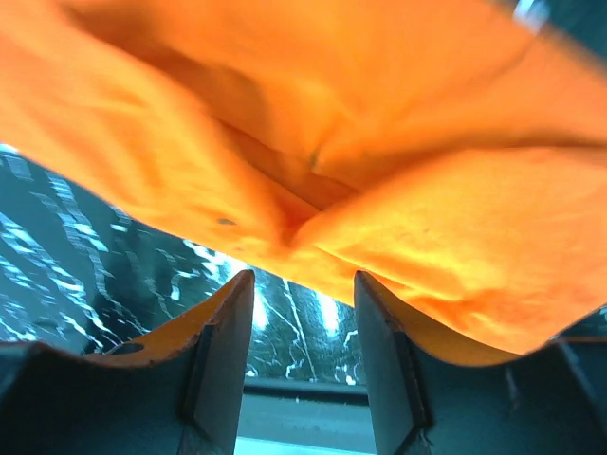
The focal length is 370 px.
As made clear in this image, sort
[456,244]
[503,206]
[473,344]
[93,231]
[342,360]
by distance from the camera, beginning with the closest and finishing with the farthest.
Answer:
[473,344] < [503,206] < [456,244] < [93,231] < [342,360]

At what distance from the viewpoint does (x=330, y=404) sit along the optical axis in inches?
14.97

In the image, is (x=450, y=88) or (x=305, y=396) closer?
(x=450, y=88)

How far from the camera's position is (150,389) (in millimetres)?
53

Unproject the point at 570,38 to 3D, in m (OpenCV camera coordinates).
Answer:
(0.101, -0.074, 0.141)

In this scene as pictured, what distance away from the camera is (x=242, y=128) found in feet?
0.618

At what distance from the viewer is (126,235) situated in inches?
10.51

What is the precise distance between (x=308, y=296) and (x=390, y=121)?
0.482ft

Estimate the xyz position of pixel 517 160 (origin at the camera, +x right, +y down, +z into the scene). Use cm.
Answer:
(9.4, -3.2, 16.6)

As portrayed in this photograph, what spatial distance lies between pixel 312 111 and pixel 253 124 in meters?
0.031

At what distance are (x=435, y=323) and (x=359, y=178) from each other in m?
0.114

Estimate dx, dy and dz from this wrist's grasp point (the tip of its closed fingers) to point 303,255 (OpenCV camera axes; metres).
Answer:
(-0.001, -0.005, 0.081)

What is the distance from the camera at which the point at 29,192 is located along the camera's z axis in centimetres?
25.6

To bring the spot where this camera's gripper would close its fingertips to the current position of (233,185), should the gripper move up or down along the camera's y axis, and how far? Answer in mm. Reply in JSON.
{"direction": "up", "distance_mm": 45}

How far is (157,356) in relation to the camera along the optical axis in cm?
6.9

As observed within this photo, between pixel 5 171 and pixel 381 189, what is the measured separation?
0.814 ft

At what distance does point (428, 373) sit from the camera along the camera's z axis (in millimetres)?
62

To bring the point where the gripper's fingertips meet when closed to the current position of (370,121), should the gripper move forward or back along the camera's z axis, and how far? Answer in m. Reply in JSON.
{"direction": "forward", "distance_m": 0.024}

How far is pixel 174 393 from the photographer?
6.2 cm

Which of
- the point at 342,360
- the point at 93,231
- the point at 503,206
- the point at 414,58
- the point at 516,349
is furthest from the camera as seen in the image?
the point at 342,360

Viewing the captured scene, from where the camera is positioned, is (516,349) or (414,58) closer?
(414,58)

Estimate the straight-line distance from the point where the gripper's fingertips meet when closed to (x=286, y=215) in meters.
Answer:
0.072

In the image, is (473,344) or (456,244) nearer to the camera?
(473,344)

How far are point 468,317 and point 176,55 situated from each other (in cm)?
22.1

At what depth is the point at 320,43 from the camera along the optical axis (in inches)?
6.20

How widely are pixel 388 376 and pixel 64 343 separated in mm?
441

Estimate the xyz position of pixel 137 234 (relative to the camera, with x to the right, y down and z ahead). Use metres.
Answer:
(-0.121, 0.002, 0.264)
